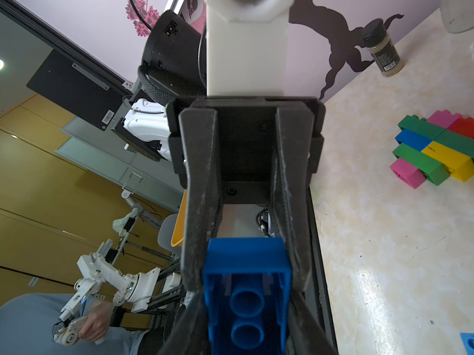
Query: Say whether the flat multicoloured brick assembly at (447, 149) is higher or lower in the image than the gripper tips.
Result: Higher
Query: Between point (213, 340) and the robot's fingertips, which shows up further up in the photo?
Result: The robot's fingertips
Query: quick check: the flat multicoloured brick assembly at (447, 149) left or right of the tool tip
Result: Right
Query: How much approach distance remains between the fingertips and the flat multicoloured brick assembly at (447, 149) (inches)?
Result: Approx. 8 inches
